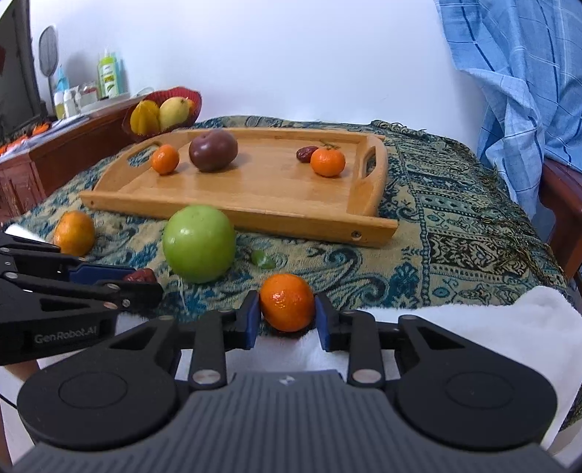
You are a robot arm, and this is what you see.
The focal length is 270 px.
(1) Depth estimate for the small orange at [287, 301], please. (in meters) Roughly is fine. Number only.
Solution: 0.13
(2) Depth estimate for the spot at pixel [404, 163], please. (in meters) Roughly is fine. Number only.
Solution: 0.36
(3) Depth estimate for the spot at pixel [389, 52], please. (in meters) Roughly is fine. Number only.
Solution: 0.56
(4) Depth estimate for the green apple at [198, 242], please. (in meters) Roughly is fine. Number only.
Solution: 0.18
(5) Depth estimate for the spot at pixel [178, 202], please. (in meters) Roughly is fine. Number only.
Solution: 0.24
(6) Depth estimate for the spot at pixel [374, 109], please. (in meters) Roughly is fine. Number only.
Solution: 0.66
